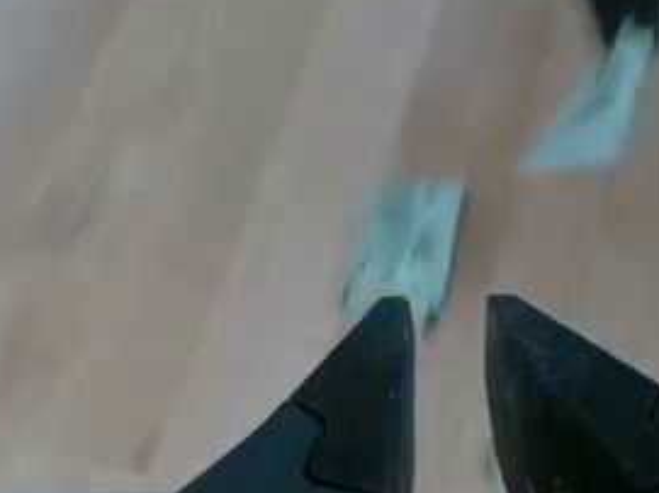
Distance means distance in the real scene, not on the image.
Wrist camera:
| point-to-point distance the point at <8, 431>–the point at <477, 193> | 18.1 cm |
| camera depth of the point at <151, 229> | 30.0 cm |
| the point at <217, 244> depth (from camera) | 29.1 cm |
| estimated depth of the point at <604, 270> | 25.3 cm |
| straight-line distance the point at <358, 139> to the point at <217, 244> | 6.5 cm |
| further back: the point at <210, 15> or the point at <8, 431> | the point at <210, 15> |
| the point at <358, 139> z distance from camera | 29.6 cm |
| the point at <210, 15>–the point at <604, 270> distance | 19.8 cm |
